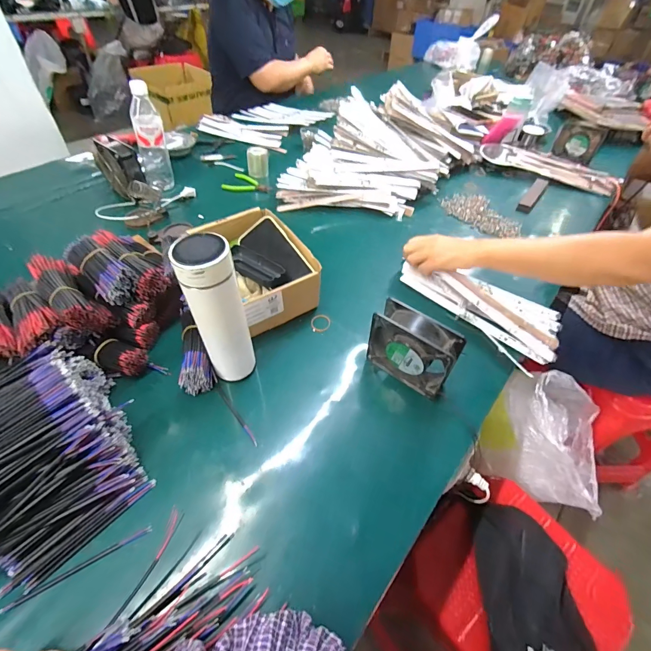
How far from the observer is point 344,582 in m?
0.366

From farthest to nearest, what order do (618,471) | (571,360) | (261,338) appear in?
(618,471), (571,360), (261,338)

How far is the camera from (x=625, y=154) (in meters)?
1.183

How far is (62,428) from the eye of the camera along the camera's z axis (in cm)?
38.5

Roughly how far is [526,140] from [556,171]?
212 millimetres

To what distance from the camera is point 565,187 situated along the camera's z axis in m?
0.982

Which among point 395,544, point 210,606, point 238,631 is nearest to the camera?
point 238,631

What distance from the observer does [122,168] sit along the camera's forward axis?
73.2 centimetres

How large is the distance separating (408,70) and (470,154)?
129.0cm

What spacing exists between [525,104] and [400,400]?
1141 millimetres

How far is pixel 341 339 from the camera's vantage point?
0.594 meters

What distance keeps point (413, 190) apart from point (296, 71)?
34.60 inches

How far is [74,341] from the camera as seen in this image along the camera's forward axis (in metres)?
0.491

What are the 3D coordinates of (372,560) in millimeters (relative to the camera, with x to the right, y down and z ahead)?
(51, 257, 380)

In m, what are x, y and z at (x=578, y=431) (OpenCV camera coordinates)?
(0.621, 0.261, 0.860)

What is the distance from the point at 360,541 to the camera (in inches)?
15.43

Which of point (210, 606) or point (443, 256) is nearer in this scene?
point (210, 606)

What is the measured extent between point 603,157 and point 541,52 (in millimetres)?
869

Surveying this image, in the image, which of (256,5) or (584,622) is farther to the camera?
(256,5)

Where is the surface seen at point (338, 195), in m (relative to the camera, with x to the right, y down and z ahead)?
(0.030, -0.315, 0.838)

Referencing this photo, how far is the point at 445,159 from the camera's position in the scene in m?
0.988

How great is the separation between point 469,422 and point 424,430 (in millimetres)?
65

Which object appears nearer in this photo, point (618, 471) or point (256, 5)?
point (618, 471)
